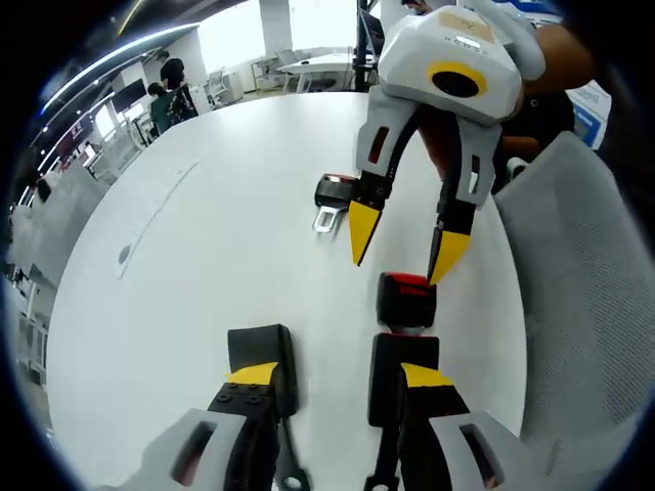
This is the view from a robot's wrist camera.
estimated depth of the spot at pixel 276,152: 33.7 cm.
the spot at pixel 260,262 observed depth: 22.4 cm.
real distance the spot at pixel 260,262 to the spot at pixel 285,353: 10.8 cm.
the spot at pixel 285,353 z-depth: 15.3 cm.
foreground pick, the spot at pixel 347,222 vs the spot at pixel 365,224: The spot at pixel 365,224.
the spot at pixel 230,230 range from camera: 24.9 cm.
the spot at pixel 309,265 distance from lens: 22.0 cm.
